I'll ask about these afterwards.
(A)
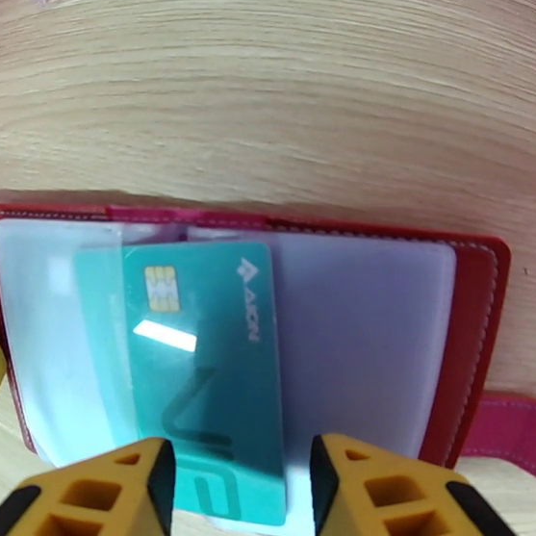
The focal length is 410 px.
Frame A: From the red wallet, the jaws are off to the left as seen in the photo.
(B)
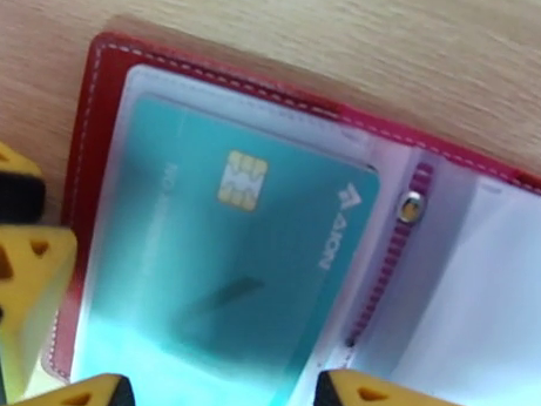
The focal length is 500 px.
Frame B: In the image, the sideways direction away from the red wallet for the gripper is right.
